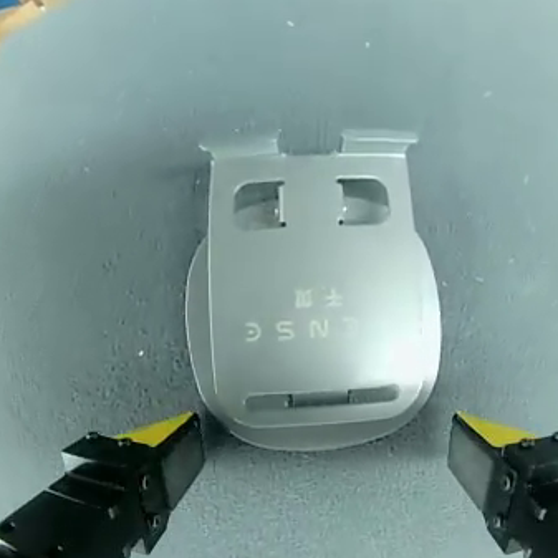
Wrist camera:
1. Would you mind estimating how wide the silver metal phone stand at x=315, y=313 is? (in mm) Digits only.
85
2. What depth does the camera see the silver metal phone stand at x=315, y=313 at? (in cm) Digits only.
9.5
